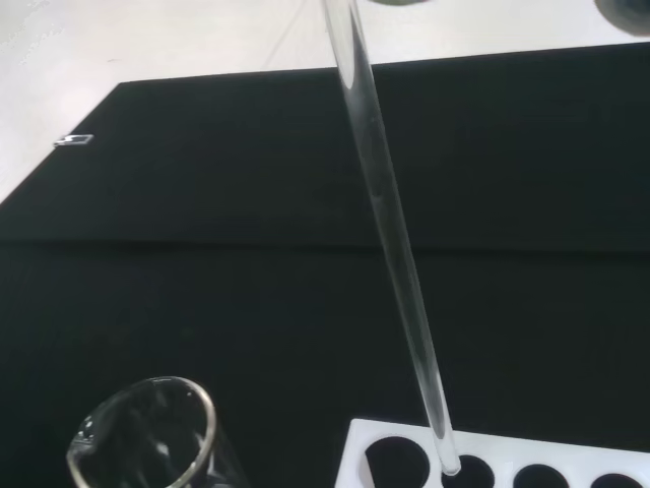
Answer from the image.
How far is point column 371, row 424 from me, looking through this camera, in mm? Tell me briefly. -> Estimated at 284 millimeters.
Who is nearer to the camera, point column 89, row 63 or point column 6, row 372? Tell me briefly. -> Point column 6, row 372.
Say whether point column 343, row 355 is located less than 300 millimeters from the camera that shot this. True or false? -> False.
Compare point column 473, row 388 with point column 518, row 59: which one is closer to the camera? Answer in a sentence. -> I'd say point column 473, row 388.
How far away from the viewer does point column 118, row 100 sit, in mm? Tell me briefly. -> Somewhere near 842 millimeters.
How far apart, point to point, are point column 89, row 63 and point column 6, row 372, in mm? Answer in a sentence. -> I get 2872 millimeters.
